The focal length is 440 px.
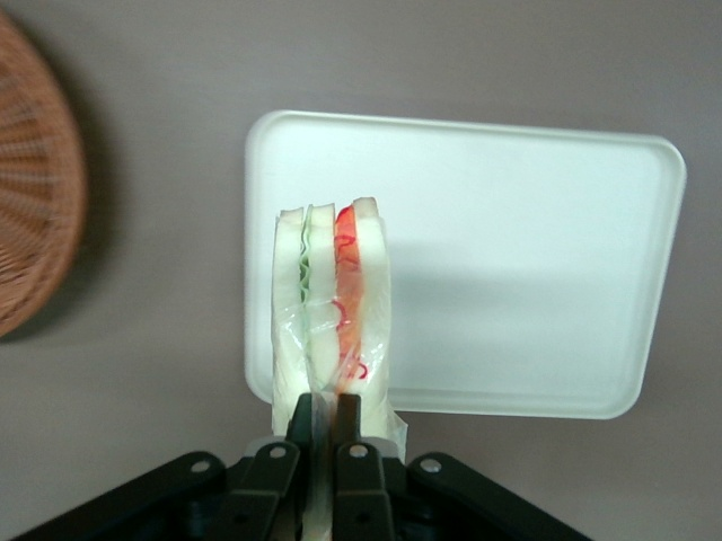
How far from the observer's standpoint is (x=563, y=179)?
38.8 centimetres

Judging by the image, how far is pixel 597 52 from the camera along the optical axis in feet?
1.207

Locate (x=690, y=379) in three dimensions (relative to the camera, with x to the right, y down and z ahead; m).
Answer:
(0.325, 0.102, 0.432)

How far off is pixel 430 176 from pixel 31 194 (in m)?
0.337

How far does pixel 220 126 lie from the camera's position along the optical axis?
371 mm

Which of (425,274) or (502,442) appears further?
(502,442)

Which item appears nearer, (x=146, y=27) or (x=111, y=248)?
(x=146, y=27)

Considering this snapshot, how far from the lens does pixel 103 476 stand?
0.435 m

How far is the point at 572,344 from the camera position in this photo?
0.420m

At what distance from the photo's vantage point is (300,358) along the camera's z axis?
0.155 meters

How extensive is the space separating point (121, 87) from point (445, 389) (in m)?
0.392

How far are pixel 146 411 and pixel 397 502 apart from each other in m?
0.393

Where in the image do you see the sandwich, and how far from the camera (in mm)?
(334,304), 158 mm

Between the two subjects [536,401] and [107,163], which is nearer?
[107,163]

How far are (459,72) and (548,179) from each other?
122 mm

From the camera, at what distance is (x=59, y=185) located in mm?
352

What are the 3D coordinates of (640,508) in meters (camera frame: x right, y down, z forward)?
(0.292, 0.246, 0.460)

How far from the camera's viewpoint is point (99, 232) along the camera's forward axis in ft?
1.260
